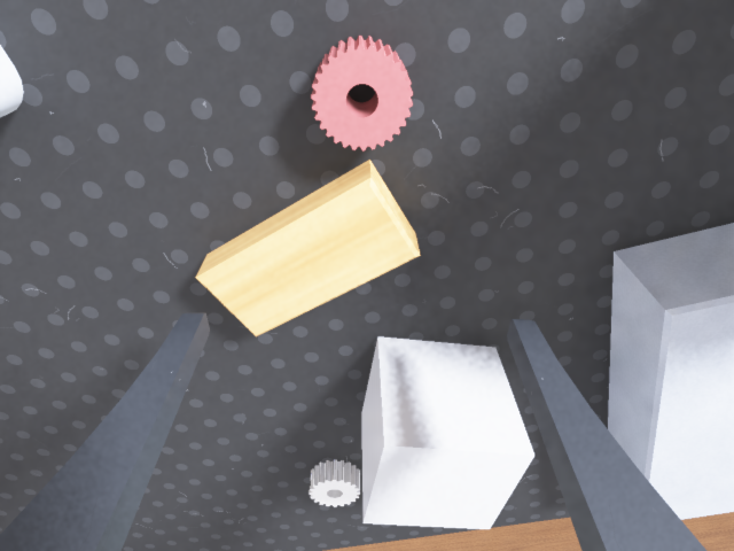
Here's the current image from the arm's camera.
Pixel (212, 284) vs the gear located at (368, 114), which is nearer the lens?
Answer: gear located at (368, 114)
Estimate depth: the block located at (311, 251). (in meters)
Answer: 0.13
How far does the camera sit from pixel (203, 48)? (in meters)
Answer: 0.11
